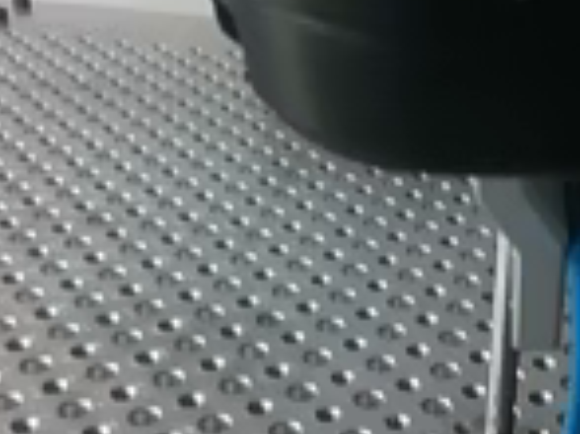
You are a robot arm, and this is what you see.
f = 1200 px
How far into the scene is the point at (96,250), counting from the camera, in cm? 44.2 cm
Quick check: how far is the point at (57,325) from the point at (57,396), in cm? 4.1 cm
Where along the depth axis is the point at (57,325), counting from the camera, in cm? 39.4 cm
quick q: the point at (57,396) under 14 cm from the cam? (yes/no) no
